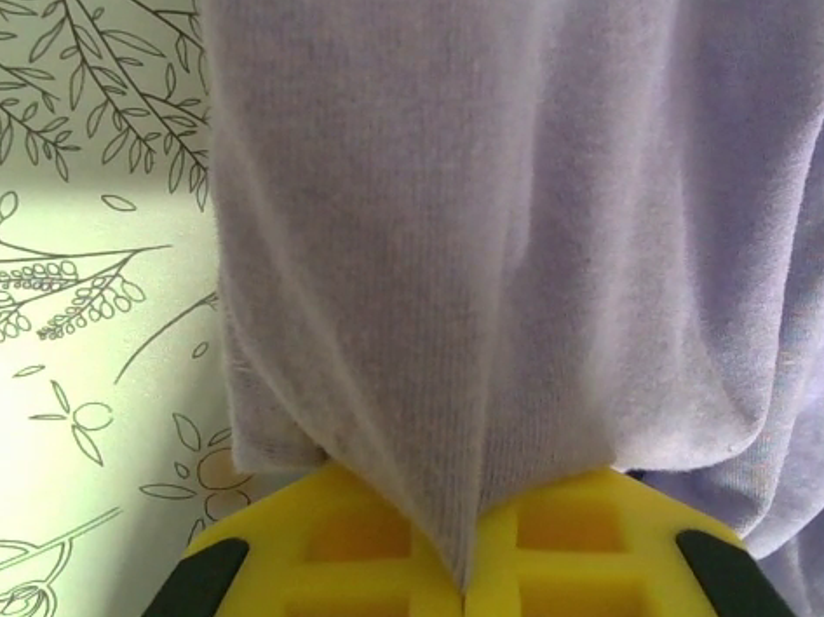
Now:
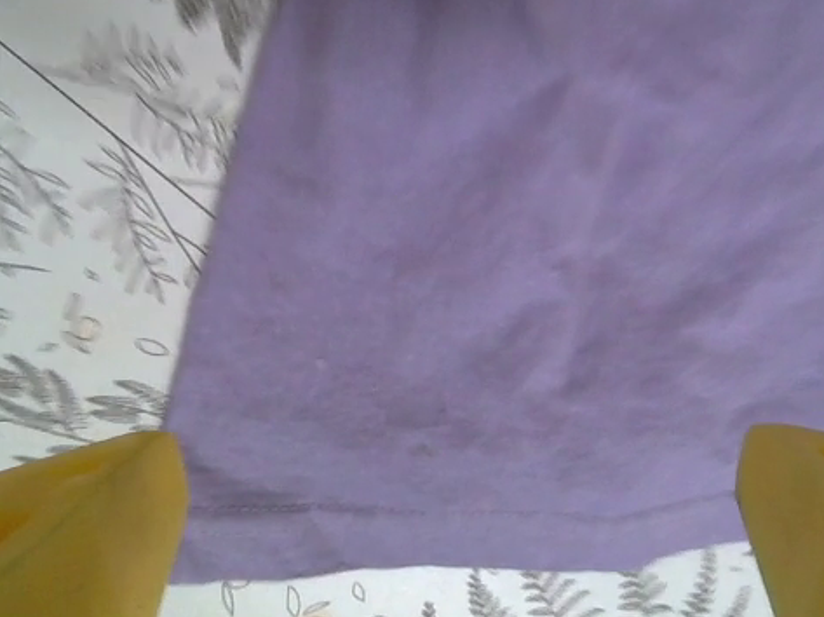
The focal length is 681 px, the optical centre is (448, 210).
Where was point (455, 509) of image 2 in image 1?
hidden
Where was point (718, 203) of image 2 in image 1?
out of view
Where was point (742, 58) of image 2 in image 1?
out of view
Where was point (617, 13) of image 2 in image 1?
out of view
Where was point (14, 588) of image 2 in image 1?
on the gripper
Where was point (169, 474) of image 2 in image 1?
on the gripper
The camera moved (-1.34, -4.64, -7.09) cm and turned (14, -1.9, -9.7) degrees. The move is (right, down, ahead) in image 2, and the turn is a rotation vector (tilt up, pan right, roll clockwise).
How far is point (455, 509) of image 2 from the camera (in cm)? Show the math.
Same point in image 1: hidden, so can't triangulate
Depth ≈ 21.0 cm
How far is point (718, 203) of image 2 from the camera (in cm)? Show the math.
Same point in image 1: out of view, so can't triangulate
Depth ≈ 22.2 cm
